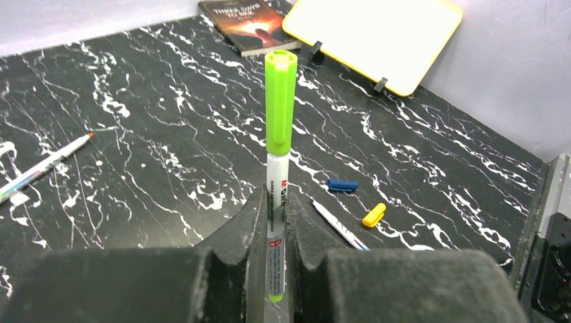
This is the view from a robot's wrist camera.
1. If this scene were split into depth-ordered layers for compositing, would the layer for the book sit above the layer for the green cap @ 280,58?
No.
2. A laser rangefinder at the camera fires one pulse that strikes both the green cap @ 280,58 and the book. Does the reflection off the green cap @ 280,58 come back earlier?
Yes.
